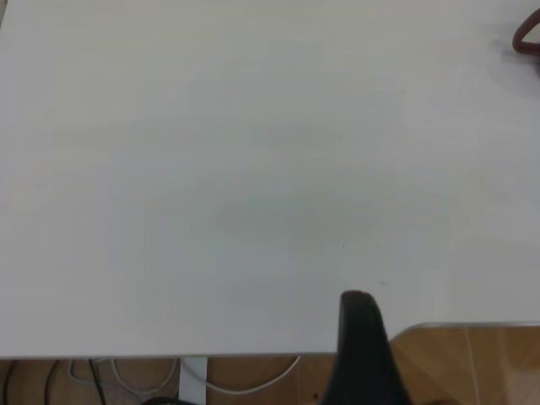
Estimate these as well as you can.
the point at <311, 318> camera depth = 18 inches
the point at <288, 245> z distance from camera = 19 inches
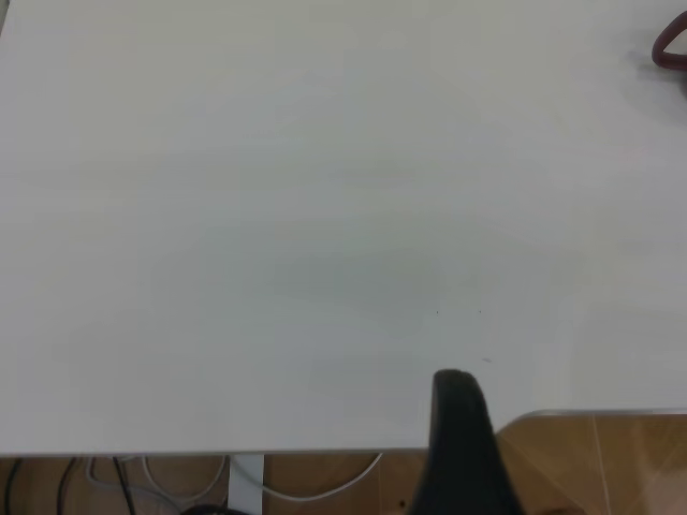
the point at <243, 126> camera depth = 22 inches
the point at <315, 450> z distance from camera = 18 inches
